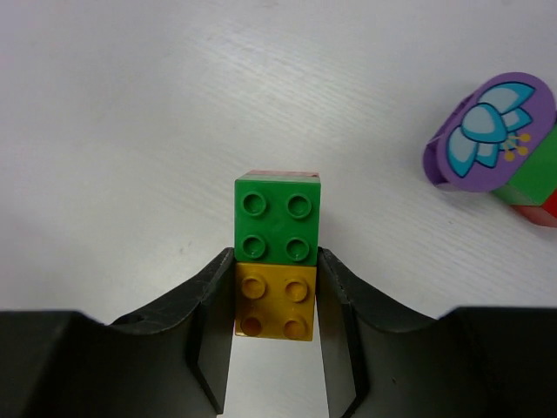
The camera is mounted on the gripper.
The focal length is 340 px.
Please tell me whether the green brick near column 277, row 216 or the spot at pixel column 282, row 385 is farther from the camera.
the spot at pixel column 282, row 385
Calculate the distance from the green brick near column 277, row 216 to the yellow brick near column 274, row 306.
1.4in
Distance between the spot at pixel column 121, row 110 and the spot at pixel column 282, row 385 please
8.3in
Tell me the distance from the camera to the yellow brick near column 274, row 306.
5.2in
